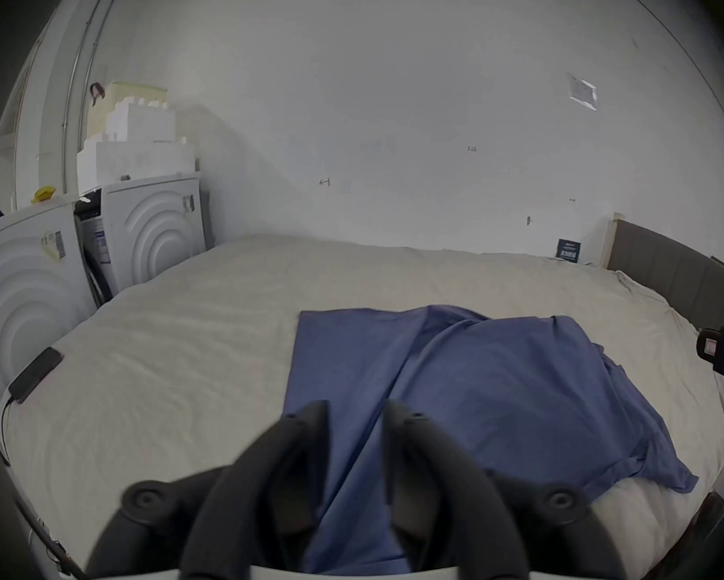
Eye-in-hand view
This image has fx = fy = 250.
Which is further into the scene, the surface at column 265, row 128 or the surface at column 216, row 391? The surface at column 265, row 128, by depth.
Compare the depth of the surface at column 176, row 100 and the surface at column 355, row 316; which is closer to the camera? The surface at column 355, row 316 is closer.
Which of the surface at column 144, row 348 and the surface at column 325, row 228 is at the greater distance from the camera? The surface at column 325, row 228 is the more distant one.
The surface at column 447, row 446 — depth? 0.069m from the camera.
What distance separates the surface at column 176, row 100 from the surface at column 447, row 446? It comes to 1.725m.
